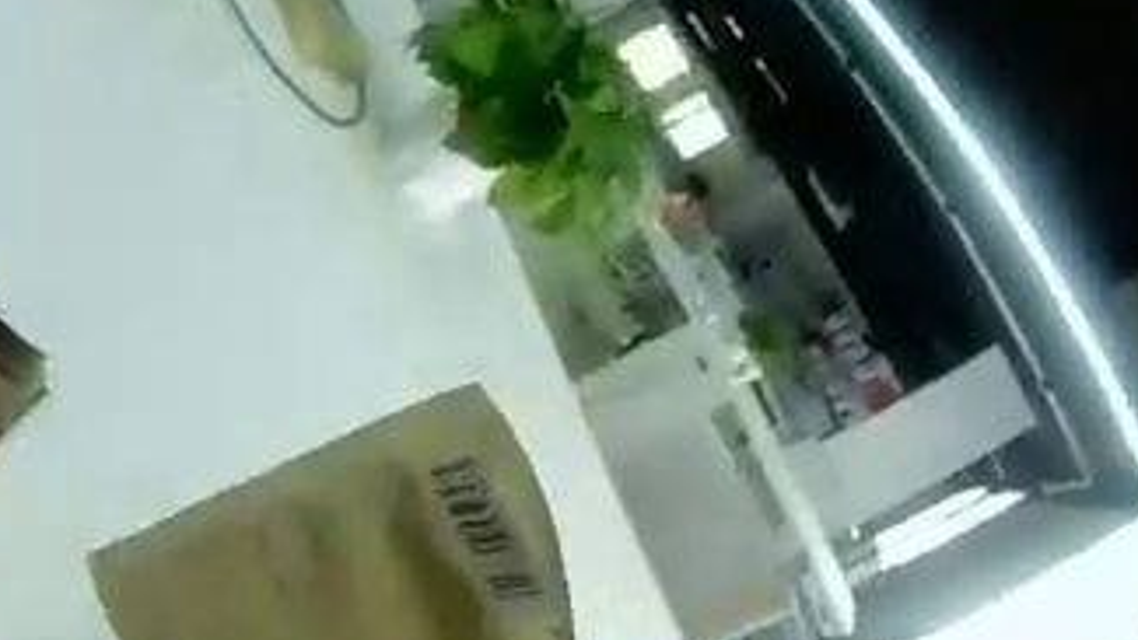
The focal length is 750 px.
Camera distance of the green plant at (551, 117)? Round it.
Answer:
~0.79 metres.
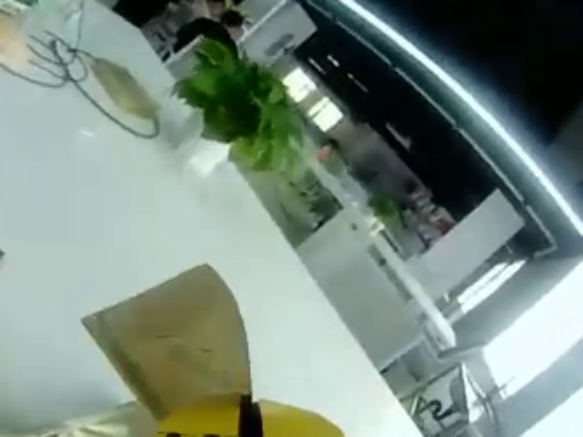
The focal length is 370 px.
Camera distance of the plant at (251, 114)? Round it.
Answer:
~0.80 metres.
